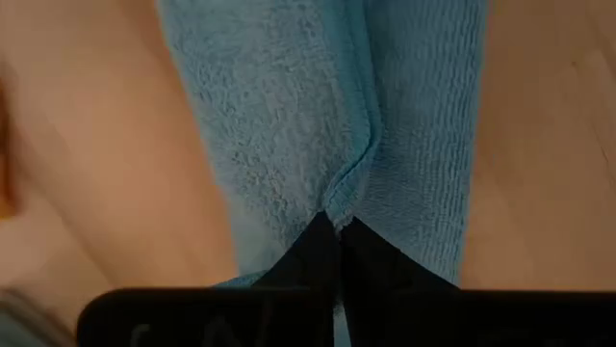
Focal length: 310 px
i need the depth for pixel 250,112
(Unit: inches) 5.6 inches
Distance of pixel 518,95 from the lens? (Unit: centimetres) 12.1 centimetres
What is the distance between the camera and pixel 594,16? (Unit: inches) 4.3 inches
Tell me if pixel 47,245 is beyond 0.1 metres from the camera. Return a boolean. true
